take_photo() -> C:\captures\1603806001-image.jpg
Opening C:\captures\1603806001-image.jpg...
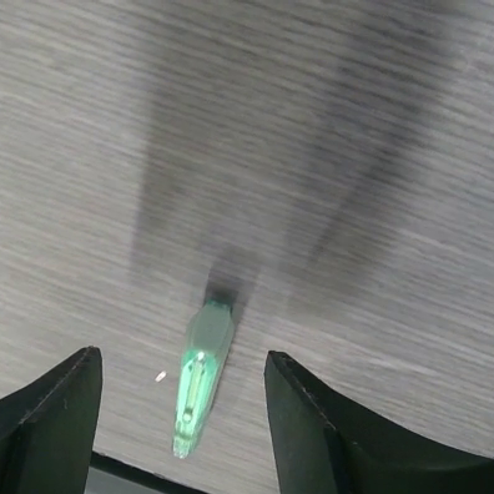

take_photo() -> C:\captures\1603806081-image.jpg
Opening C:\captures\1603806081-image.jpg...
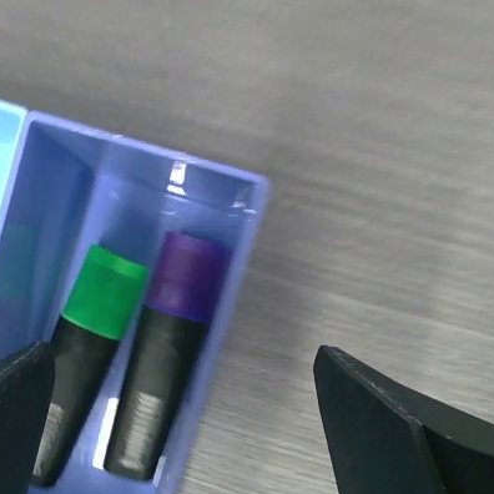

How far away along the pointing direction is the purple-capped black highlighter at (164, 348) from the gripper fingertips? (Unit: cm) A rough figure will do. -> About 2 centimeters
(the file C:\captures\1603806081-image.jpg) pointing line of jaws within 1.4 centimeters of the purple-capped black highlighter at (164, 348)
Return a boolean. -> False
